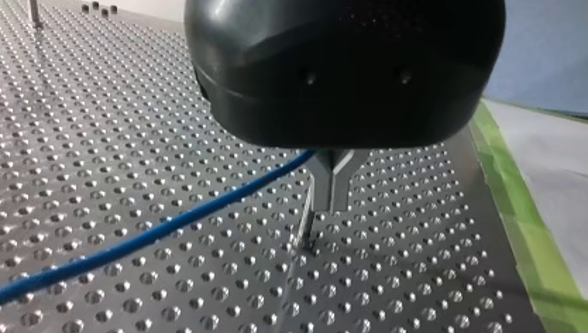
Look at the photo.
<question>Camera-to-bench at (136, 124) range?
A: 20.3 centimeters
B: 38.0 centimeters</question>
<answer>B</answer>
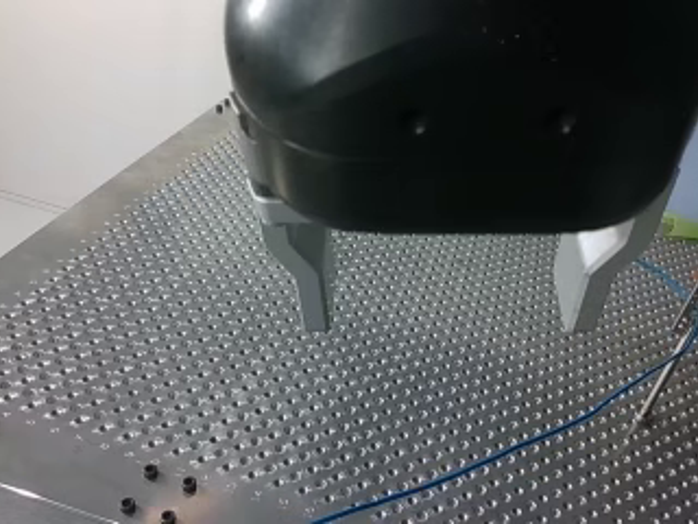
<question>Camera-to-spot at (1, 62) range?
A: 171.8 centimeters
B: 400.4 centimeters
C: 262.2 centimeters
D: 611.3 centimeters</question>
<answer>A</answer>
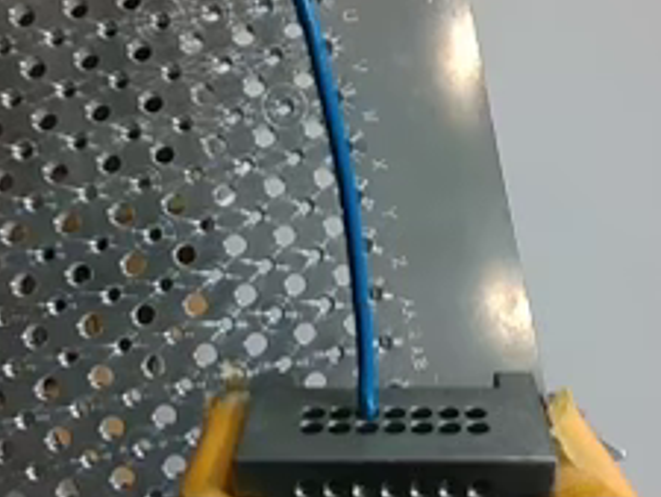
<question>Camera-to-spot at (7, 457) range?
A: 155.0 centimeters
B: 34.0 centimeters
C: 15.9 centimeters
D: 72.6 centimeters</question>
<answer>B</answer>
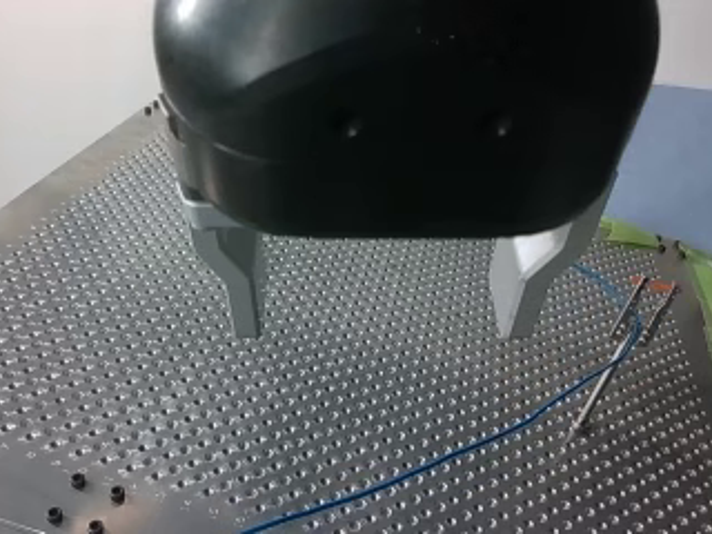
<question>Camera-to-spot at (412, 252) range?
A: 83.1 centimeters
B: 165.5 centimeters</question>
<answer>A</answer>
